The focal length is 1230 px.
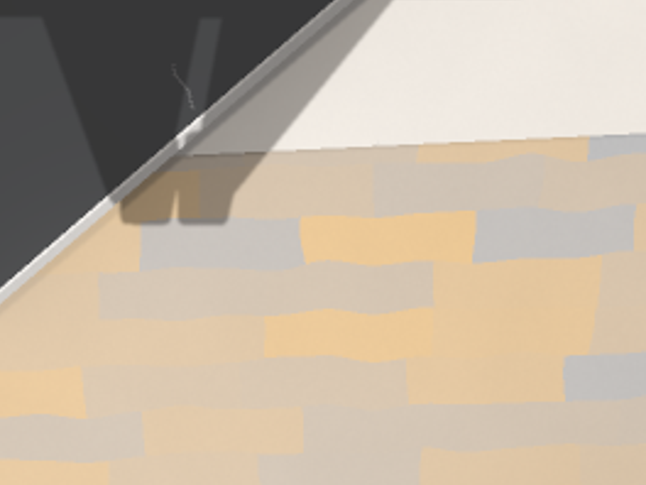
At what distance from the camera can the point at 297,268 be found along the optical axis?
0.210 meters

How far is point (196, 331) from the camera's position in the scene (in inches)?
8.28

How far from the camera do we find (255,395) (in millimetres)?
213

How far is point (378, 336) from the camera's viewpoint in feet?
0.699

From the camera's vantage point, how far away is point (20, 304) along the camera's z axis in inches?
8.14

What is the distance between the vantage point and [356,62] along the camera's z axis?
0.668 ft

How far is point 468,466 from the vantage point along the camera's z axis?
219 millimetres

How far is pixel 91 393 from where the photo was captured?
0.211 meters

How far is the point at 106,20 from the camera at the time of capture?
0.191 meters
